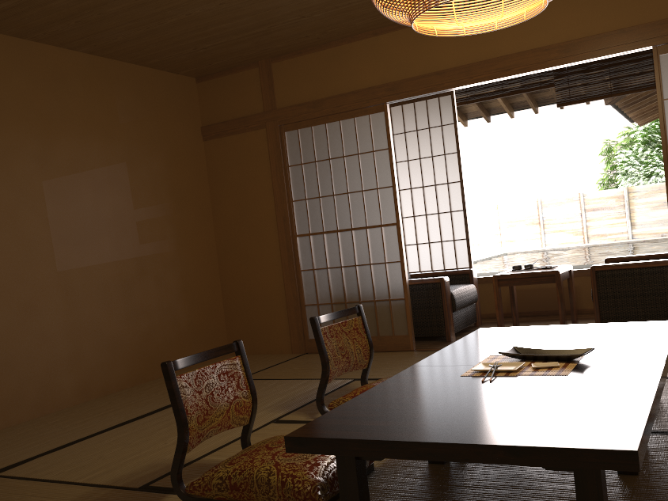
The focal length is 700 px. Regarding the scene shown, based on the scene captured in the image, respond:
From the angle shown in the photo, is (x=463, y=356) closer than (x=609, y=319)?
Yes

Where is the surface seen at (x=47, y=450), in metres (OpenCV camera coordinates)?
(-1.51, 1.05, 3.68)

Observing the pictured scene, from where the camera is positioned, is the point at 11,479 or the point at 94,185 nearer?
the point at 11,479

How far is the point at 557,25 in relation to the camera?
4.79 meters

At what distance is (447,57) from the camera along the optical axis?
5.17 m

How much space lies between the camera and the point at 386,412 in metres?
2.25

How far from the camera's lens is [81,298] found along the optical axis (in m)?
4.96

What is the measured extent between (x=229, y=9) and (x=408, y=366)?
2671mm

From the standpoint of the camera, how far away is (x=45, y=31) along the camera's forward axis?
15.3 feet

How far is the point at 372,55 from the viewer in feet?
17.9

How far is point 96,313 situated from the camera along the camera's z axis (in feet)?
16.6

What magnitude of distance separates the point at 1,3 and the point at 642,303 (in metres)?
4.57

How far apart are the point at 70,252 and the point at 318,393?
2.29 metres

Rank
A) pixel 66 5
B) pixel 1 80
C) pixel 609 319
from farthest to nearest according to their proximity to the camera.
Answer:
pixel 609 319
pixel 1 80
pixel 66 5

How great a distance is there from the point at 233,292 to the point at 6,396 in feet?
7.43

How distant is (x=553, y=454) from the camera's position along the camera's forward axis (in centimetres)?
172

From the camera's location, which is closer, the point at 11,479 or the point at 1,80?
the point at 11,479

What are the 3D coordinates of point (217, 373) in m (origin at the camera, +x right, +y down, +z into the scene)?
(-0.48, 0.51, 2.89)

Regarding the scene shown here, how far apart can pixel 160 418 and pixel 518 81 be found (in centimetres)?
458

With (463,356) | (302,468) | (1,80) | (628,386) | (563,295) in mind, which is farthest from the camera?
(563,295)

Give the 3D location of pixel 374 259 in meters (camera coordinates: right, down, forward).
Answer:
(0.53, 0.11, 9.16)

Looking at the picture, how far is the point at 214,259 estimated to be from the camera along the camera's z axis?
6293mm

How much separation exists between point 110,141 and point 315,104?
162 cm
